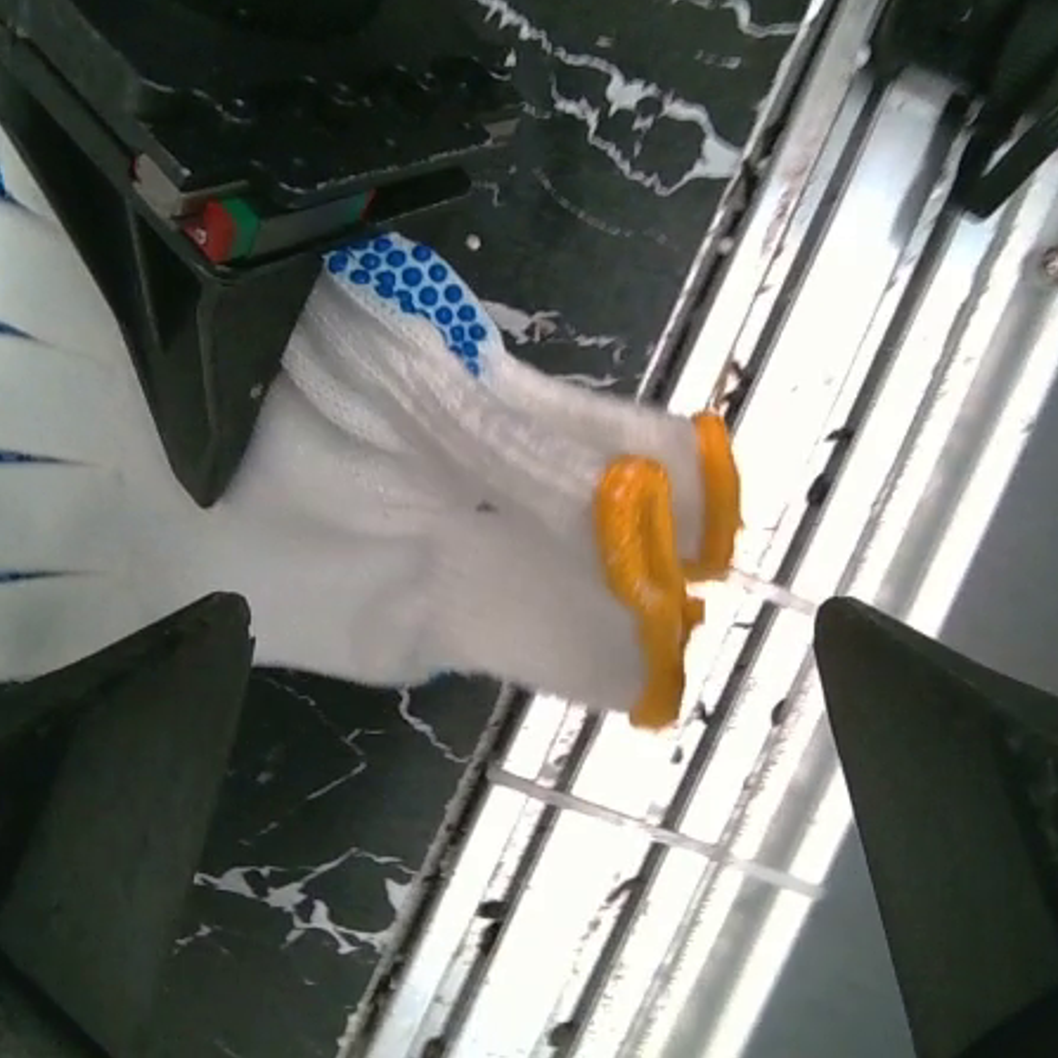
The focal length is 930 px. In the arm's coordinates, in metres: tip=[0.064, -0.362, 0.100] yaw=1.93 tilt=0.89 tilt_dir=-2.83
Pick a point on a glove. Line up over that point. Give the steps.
Glove: at (389, 545)
Where the gripper would land: (527, 606)
Offset right in the image: about -0.027 m
Offset up in the image: about 0.011 m
Image right, in the arm's axes = (cos(yaw), sin(yaw)) = (cos(1.93), sin(1.93)) = (-0.352, 0.936)
Image up, in the arm's axes = (-sin(yaw), cos(yaw)) = (-0.936, -0.352)
Move = offset right * image right + offset up * image up = -0.027 * (-0.352, 0.936) + 0.011 * (-0.936, -0.352) = (-0.001, -0.029) m
Target = tip + move = (0.064, -0.362) + (-0.001, -0.029) = (0.063, -0.391) m
Length of the move = sqrt((-0.001)^2 + (-0.029)^2) = 0.029 m
Lined up already (within 0.02 m)? 0.029 >= 0.02, so no
